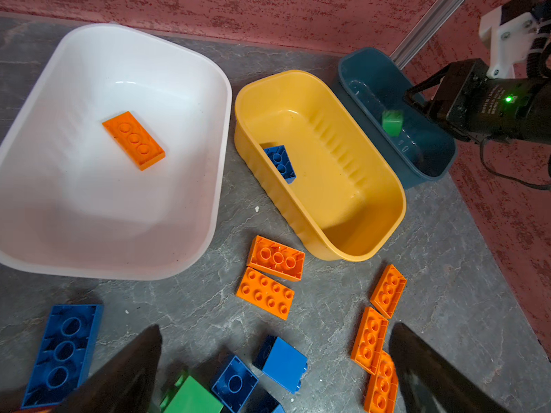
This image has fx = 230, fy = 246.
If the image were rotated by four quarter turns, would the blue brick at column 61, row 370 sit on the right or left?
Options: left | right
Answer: left
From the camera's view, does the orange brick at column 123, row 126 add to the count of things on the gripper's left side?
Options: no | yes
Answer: yes
